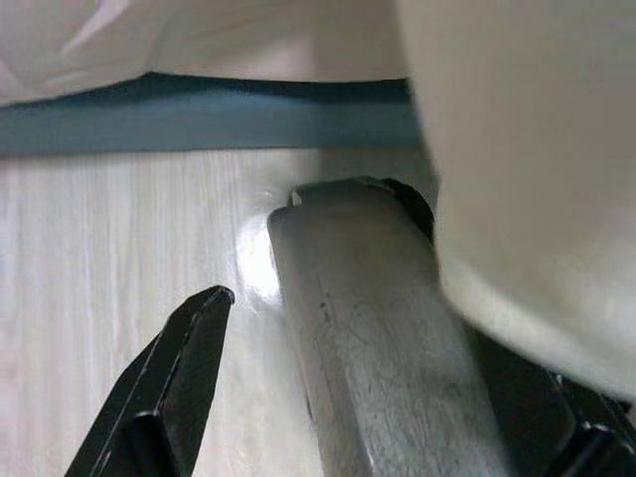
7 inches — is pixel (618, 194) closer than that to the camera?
Yes.
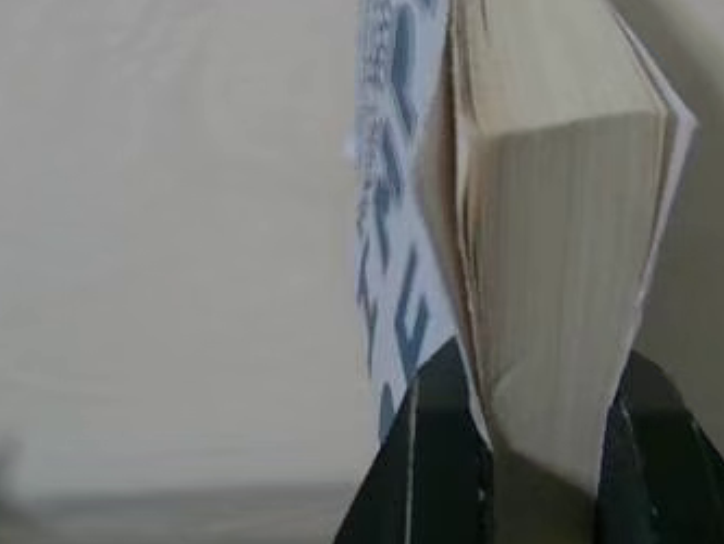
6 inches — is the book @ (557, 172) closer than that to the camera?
Yes.
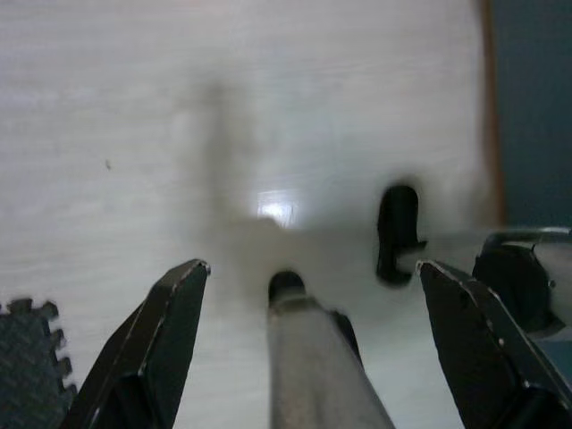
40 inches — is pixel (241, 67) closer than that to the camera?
Yes.
